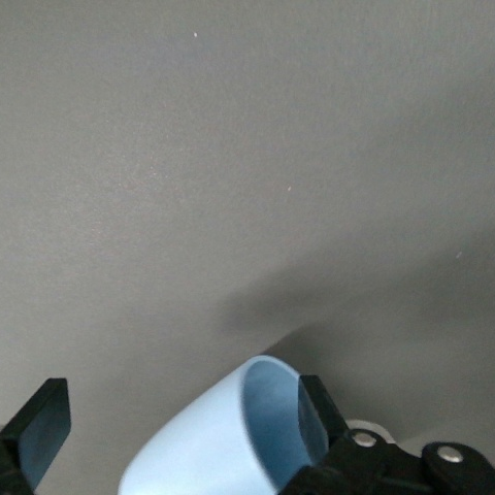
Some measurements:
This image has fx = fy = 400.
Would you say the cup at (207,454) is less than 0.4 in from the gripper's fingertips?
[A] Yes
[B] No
[B]
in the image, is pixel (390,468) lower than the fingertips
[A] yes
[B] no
[A]
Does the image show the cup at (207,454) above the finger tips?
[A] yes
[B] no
[B]
